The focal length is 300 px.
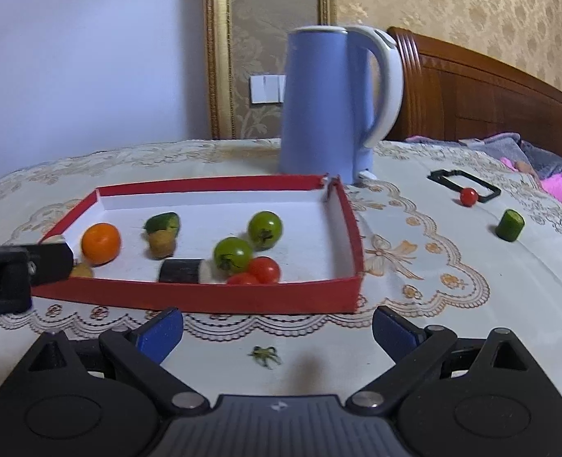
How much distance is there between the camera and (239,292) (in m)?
0.203

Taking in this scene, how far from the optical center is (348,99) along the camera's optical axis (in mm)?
382

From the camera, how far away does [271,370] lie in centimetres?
17.8

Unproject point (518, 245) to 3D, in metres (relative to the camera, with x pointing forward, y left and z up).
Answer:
(0.292, -0.290, -0.019)

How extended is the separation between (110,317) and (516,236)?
17.25 inches

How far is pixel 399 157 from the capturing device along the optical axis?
570 mm

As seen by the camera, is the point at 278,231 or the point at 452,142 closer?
the point at 278,231

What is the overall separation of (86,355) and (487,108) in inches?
58.01

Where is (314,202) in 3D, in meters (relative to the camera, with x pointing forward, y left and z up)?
(0.369, -0.040, 0.032)

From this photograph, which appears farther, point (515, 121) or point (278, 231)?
point (515, 121)

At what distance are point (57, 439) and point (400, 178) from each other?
50.9cm

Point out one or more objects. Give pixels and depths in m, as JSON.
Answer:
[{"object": "blue kettle", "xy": [322, 102], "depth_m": 0.386}, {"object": "red box lid", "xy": [200, 296], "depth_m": 0.207}, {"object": "green tomato stem", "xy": [266, 355], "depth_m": 0.188}, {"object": "red cherry tomato", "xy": [467, 196], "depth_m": 0.375}]

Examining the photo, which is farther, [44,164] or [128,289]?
[44,164]

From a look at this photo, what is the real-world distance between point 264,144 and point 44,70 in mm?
870

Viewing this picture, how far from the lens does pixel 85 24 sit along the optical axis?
27.30 inches

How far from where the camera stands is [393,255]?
0.283 m

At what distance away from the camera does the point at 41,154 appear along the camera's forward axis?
841mm

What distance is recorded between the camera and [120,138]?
909 millimetres
